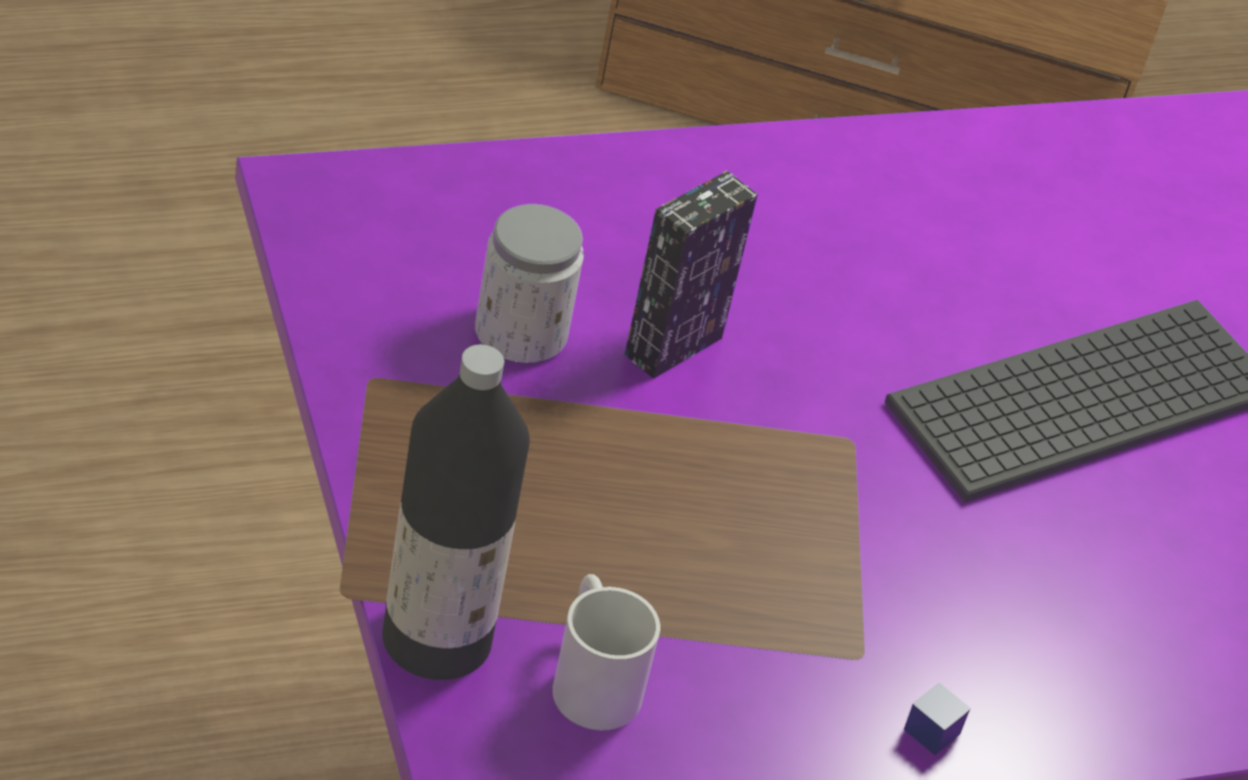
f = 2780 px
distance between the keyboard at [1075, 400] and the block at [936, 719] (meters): 0.43
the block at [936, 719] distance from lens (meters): 2.19
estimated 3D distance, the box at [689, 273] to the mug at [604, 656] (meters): 0.41
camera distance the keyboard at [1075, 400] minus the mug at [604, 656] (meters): 0.39
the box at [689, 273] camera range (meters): 2.38
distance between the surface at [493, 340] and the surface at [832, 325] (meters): 0.32
